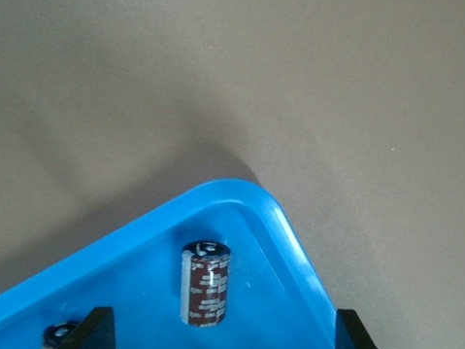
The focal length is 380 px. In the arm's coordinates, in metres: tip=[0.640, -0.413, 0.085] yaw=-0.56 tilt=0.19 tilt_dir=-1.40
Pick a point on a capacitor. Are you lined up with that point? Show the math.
Capacitor: at (205, 283)
Spot straight below the gripper: (218, 270)
Error right in the picture: about -0.008 m
Error up in the picture: about -0.008 m
Picture right, in the arm's axes = (cos(yaw), sin(yaw)) = (cos(-0.56), sin(-0.56)) = (0.847, -0.531)
Picture up, in the arm's axes = (-sin(yaw), cos(yaw)) = (0.531, 0.847)
Move = error right * picture right + error up * picture up = -0.008 * (0.847, -0.531) + (-0.008) * (0.531, 0.847) = (-0.011, -0.003) m
Target = tip + move = (0.640, -0.413) + (-0.011, -0.003) = (0.629, -0.416) m
Length of the move = sqrt((-0.011)^2 + (-0.003)^2) = 0.011 m
Lined up (within 0.02 m)? 0.011 < 0.02, so yes
